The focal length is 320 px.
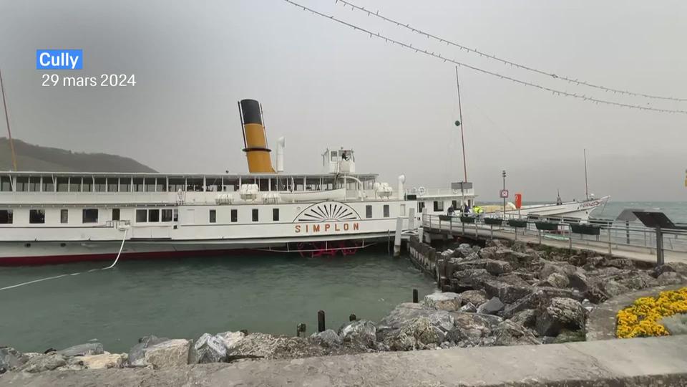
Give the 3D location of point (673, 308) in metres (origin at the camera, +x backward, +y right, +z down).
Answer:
(-4.20, 4.37, 1.52)

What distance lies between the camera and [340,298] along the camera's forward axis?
38.8 ft

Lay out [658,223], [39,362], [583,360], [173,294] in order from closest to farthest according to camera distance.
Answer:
[583,360], [39,362], [658,223], [173,294]

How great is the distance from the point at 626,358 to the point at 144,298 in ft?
47.2

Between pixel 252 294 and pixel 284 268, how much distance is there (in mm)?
4896

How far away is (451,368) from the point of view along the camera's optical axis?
2.29 m

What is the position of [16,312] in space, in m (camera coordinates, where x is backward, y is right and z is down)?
(-10.94, -11.31, 4.12)

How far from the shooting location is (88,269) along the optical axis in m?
17.6

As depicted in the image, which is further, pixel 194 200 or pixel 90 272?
pixel 194 200

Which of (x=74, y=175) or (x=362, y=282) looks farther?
(x=74, y=175)

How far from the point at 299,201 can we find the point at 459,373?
61.4ft

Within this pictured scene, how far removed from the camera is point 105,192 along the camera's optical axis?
63.1 ft

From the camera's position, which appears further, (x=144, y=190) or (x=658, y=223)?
(x=144, y=190)

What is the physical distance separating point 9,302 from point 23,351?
19.7 ft

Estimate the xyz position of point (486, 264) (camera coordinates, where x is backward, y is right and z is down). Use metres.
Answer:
(-11.72, 5.31, 2.64)

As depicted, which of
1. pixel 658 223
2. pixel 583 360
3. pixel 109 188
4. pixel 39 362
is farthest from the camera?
pixel 109 188

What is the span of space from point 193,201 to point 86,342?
40.8 feet

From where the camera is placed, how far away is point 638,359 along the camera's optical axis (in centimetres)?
247

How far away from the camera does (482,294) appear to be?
908 centimetres

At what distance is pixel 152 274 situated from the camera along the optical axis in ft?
53.1

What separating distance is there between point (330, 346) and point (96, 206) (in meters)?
19.3

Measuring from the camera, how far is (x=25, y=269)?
17453mm

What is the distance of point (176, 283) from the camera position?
14.6m
